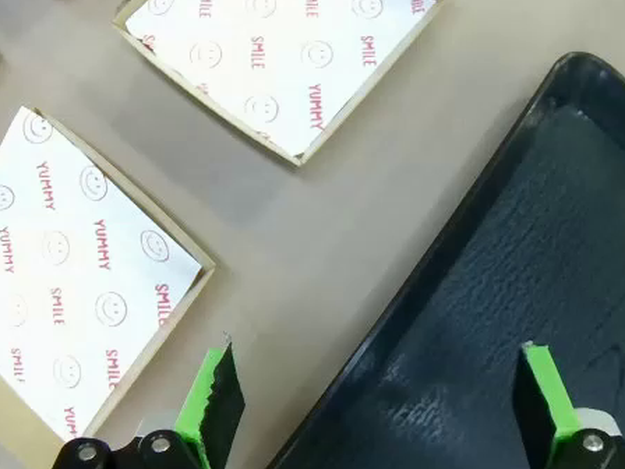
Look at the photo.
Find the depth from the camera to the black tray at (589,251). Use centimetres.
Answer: 25.3 centimetres
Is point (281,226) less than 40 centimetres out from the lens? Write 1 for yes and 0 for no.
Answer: 1
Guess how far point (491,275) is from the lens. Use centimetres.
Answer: 24.9 centimetres
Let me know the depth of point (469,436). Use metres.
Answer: 0.238 metres
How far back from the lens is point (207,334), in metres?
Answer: 0.248 metres
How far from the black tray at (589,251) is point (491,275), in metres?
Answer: 0.063 metres
